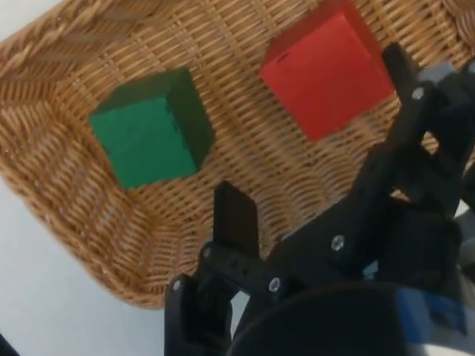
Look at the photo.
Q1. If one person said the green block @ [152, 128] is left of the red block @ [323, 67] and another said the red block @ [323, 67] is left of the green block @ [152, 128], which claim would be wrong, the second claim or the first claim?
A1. The second claim

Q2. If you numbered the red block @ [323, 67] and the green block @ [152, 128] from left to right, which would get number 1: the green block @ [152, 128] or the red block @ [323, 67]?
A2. The green block

